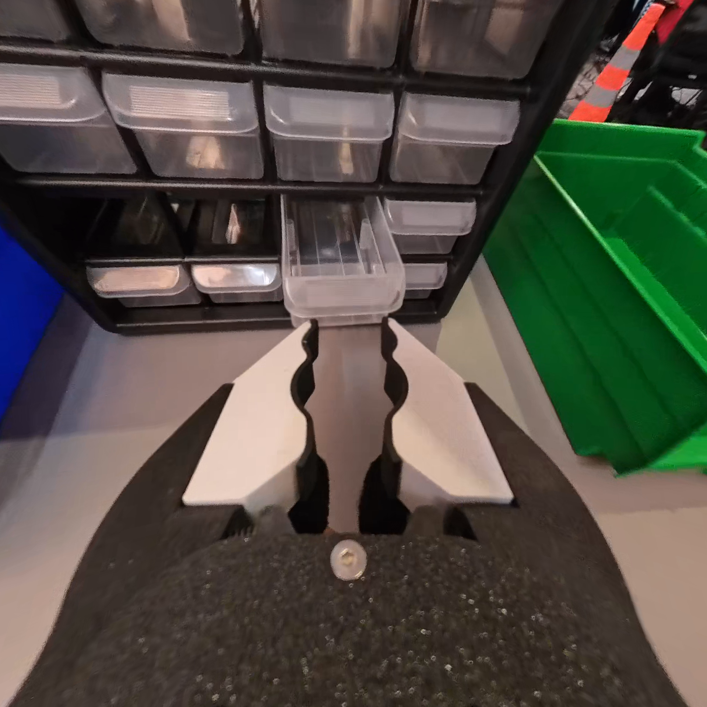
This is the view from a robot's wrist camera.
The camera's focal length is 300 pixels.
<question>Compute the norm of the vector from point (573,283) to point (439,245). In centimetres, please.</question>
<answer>9.3 cm.</answer>
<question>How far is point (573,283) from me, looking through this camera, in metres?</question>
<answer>0.198 m.</answer>
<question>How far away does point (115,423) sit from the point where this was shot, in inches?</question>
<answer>7.5 in.</answer>
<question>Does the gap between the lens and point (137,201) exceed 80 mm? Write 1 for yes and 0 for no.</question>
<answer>1</answer>
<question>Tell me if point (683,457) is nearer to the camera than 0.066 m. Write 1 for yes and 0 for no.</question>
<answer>0</answer>
